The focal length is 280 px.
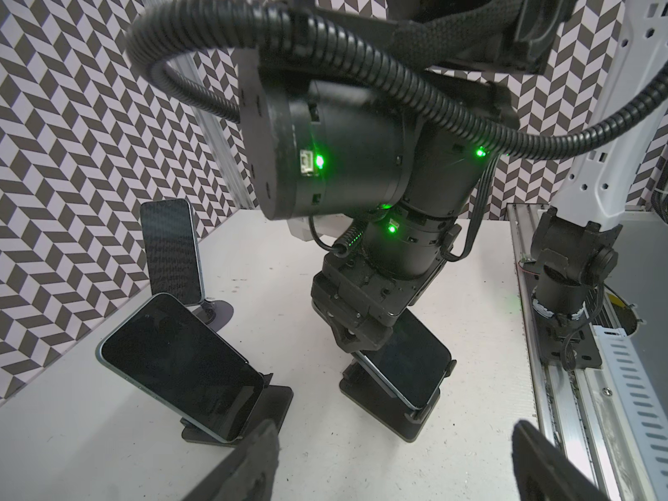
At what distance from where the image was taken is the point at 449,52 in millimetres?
107

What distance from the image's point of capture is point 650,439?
0.218m

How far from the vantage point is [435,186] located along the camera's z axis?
143 mm

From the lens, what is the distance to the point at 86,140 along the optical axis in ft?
1.923

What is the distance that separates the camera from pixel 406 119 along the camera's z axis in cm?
12.2

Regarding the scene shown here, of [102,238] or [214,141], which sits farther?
[214,141]

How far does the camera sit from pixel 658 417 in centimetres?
22.8

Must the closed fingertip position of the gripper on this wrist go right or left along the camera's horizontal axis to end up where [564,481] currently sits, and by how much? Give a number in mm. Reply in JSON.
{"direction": "right", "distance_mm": 35}

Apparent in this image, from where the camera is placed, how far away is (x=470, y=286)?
43.6cm

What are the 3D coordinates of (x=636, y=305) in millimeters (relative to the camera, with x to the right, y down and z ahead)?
(444, 72, 330)

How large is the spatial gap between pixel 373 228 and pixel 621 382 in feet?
1.179

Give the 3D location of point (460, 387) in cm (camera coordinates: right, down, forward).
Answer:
(15.7, 15.9, 31.4)

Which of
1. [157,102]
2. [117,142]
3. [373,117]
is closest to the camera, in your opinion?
[373,117]

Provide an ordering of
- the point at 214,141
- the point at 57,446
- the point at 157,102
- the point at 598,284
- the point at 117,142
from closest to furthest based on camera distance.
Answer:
1. the point at 598,284
2. the point at 57,446
3. the point at 117,142
4. the point at 157,102
5. the point at 214,141

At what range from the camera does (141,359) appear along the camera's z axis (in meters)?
0.267

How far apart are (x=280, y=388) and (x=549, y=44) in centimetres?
39.5

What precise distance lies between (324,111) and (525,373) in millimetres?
368

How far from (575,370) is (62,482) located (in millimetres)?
601

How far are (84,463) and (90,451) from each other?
12mm

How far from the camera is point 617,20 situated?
1.297 feet

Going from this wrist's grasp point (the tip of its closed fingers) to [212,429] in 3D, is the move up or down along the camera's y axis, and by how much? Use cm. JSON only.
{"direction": "down", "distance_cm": 10.8}

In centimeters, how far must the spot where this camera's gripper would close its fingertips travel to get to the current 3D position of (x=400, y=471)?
24.1

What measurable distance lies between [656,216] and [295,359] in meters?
0.734

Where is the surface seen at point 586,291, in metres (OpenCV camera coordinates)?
(0.333, 0.049, 0.311)

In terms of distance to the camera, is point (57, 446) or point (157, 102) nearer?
point (57, 446)

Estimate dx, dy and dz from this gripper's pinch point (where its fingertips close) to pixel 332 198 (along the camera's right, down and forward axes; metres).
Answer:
(-0.016, -0.078, 0.033)

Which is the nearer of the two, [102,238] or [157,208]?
[157,208]
